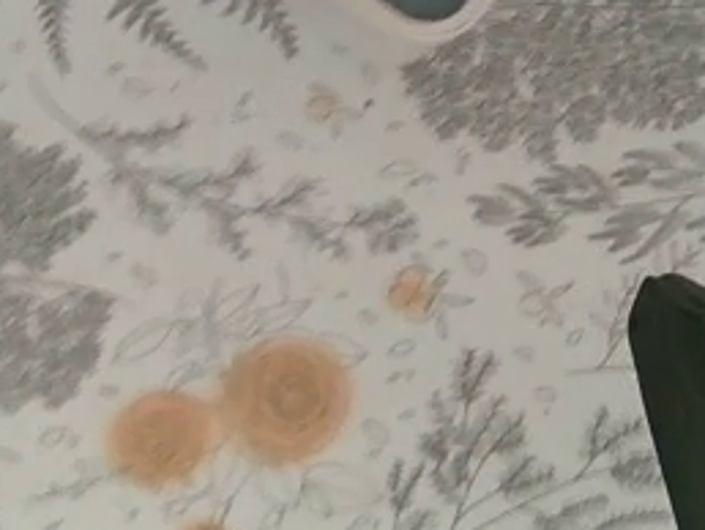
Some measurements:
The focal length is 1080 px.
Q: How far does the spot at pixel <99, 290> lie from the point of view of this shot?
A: 33.7 cm
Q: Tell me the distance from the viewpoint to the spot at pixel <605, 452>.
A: 36.2 cm
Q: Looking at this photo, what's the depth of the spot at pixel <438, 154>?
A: 34.9 cm
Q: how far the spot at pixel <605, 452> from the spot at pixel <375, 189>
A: 11.4 cm
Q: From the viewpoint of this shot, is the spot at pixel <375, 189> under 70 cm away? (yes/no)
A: Yes
